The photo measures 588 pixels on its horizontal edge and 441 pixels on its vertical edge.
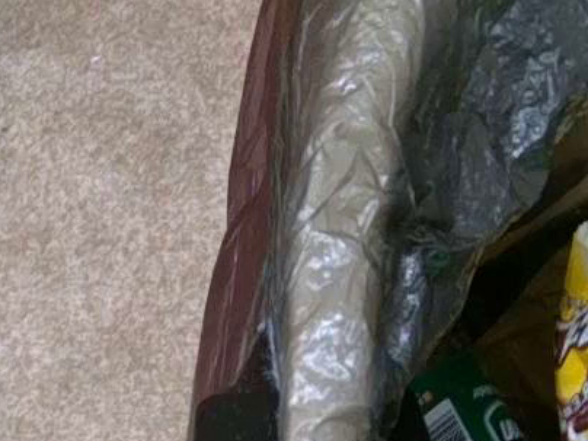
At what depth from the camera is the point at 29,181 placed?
1.742ft

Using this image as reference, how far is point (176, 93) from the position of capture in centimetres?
57.1

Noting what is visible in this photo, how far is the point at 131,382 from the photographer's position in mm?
445

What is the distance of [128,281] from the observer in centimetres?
48.3

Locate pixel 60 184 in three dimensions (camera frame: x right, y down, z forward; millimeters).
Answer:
(-177, -20, 528)

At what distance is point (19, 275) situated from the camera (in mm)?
488

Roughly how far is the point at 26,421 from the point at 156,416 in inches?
3.31

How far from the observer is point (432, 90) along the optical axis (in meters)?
0.131

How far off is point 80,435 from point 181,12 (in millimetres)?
304

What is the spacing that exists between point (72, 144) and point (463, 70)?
1.498 feet

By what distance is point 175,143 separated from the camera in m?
0.544

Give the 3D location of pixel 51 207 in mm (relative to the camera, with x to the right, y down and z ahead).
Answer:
(-180, -7, 517)

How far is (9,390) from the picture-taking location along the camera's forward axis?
44.4 cm

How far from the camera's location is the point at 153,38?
604 millimetres

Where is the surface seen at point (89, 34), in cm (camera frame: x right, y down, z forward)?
(-17.6, -11.9, 61.1)
